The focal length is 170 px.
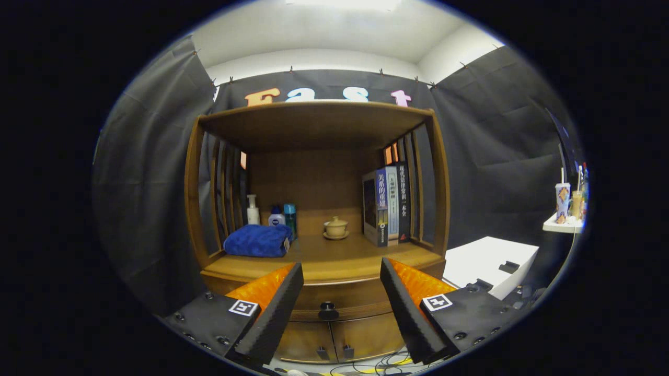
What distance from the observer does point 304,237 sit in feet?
2.028

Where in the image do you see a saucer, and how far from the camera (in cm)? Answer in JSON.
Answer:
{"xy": [336, 238], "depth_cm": 56.9}

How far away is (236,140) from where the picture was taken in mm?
449

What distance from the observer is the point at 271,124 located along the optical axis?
1.249ft

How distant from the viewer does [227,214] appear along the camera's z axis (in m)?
0.424

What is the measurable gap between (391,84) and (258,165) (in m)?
1.376

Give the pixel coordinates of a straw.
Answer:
(562, 175)

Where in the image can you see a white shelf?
(564,228)

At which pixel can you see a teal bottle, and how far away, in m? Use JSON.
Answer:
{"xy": [290, 216], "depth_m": 0.584}

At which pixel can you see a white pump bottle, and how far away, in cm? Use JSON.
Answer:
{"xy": [252, 209], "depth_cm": 57.0}

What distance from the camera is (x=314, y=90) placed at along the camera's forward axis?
1.065 m

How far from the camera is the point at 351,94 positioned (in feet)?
3.625

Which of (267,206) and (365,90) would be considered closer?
(267,206)

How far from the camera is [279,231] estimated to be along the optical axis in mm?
480

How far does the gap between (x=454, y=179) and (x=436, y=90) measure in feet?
3.473

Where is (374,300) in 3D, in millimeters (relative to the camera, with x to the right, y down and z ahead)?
(71, 246, 281)

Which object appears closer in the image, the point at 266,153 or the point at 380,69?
the point at 266,153

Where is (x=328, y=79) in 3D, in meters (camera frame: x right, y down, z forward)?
(-0.092, -1.078, 1.086)

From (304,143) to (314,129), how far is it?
0.125 metres

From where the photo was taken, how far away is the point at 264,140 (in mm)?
492

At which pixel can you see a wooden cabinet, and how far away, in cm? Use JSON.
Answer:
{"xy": [322, 272], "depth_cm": 32.4}

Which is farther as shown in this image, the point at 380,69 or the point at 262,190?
the point at 380,69

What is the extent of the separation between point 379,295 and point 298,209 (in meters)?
0.470
